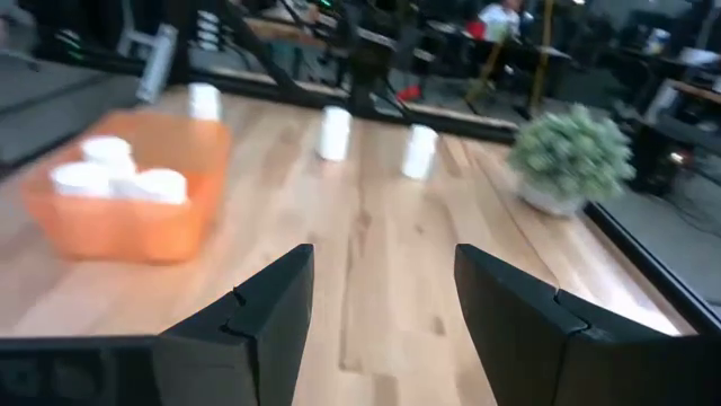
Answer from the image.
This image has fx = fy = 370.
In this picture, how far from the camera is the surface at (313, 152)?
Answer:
58.3 cm.
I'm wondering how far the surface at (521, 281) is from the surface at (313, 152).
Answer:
52.4 cm.
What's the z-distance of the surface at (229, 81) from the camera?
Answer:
76.5 cm.
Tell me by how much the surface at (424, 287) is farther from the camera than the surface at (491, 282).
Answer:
28.4 cm.
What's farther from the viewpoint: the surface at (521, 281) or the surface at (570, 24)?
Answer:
The surface at (570, 24).
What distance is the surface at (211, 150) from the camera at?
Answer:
44.6 cm.
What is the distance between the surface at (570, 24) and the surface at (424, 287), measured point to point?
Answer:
496.4 cm.
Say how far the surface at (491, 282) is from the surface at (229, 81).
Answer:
79.3 cm.
